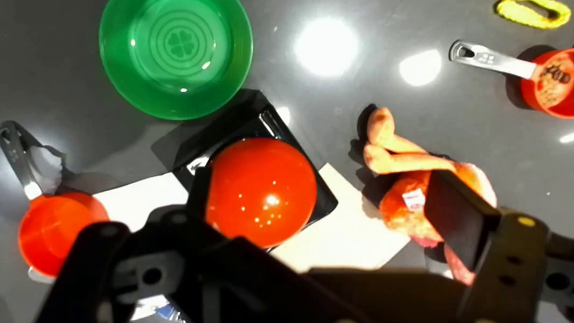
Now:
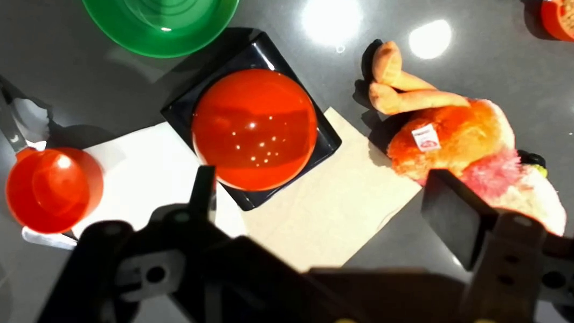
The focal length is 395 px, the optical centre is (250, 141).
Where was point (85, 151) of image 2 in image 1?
[95, 196]
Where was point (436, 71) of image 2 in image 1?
[425, 134]
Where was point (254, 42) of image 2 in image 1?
[261, 113]
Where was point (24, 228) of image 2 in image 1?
[31, 268]
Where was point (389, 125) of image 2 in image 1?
[381, 180]
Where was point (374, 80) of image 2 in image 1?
[369, 142]
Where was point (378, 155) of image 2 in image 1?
[370, 208]
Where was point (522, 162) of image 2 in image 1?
hidden
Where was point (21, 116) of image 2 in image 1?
[36, 163]
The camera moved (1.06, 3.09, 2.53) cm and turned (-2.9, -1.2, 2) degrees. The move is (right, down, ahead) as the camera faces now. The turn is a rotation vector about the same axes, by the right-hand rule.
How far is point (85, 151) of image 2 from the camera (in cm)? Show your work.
Match in image 1: (95, 196)
Lens distortion: small
Corrected for the turn = (95, 196) rotated by (2.9, 1.2, -2) degrees = (107, 181)
Disparity in y = 181 - 151 = 30 px
Pixels from centre = 181 - 141 = 40 px
Depth = (focal length × move down - pixels from centre × move ahead) / disparity = (395 × 3.09 - 40 × 2.53) / 30 = (1220.55 - 101.2) / 30 = 1119.35 / 30 = 37.3 cm
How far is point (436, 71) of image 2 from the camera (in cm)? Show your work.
Match in image 1: (425, 134)
Lens distortion: small
Corrected for the turn = (425, 134) rotated by (2.9, 1.2, -2) degrees = (435, 107)
Disparity in y = 107 - 71 = 36 px
Pixels from centre = 107 - 141 = -34 px
Depth = (focal length × move down - pixels from centre × move ahead) / disparity = (395 × 3.09 - (-34) × 2.53) / 36 = (1220.55 - (-86.02)) / 36 = 1306.57 / 36 = 36.3 cm
